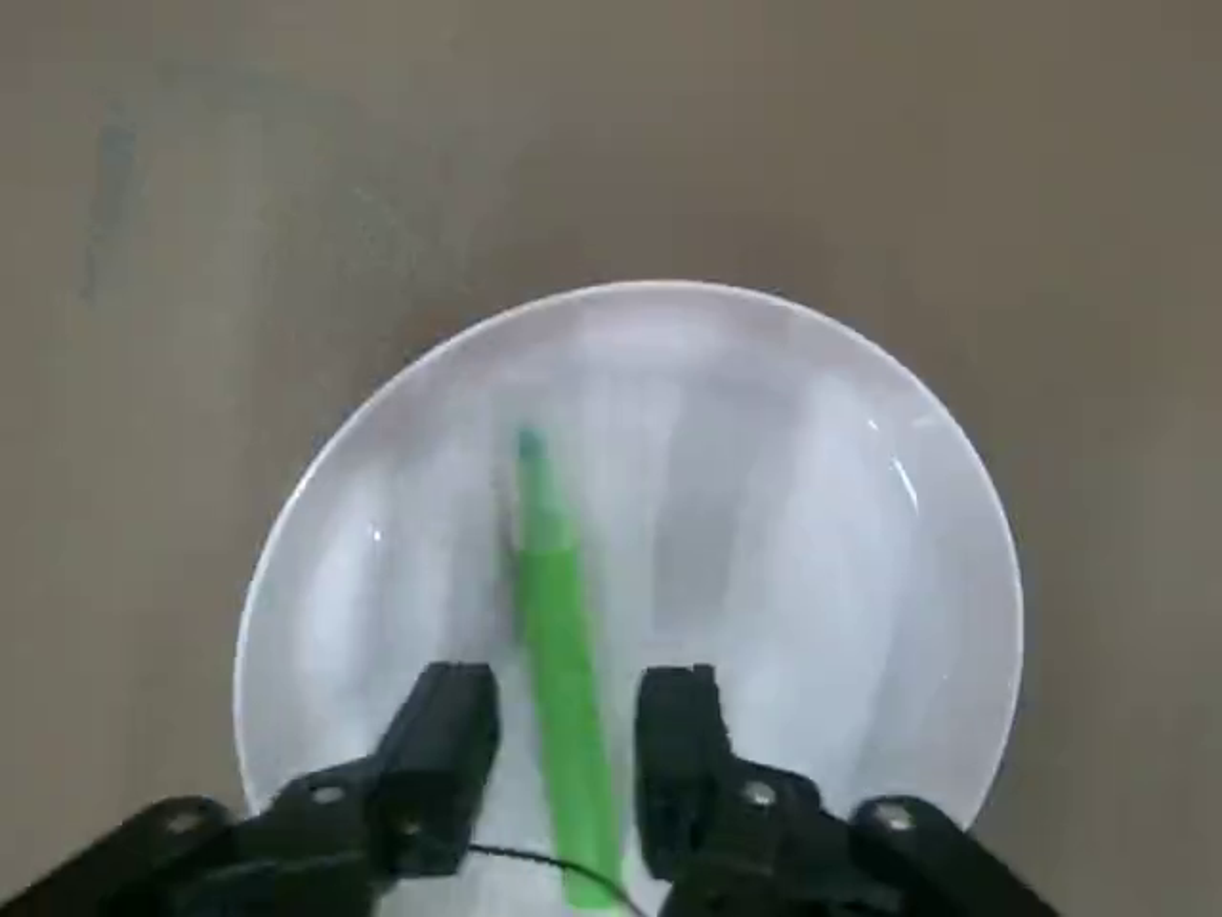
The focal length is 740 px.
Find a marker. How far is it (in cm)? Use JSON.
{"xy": [560, 654], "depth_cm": 17.6}
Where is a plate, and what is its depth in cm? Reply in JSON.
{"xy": [860, 556], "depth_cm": 18.4}
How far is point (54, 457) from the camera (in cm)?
15.6
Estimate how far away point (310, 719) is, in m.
0.166
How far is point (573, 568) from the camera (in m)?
0.174
